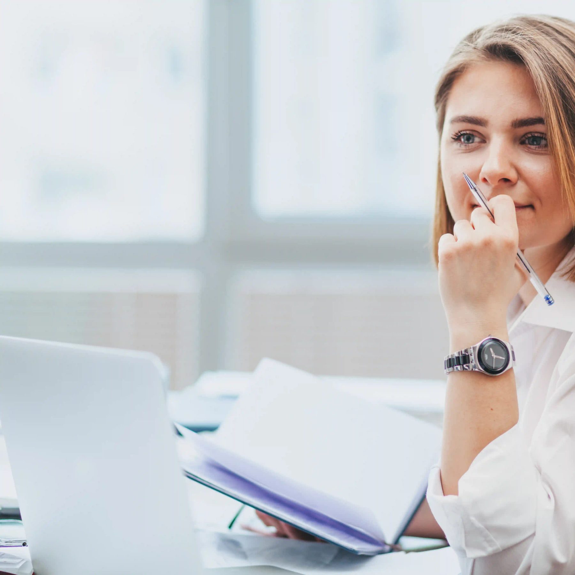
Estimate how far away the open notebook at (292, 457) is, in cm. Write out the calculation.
Edges: (175, 424), (409, 521)
Physical span ~ 22.2 cm
Apparent span = sqrt((409 - 175)**2 + (521 - 424)**2) = 253 px
Focal length ~ 1920 px
Depth = focal length * physical span / apparent span = 1920 * 22.2 / 253 = 168.5 cm
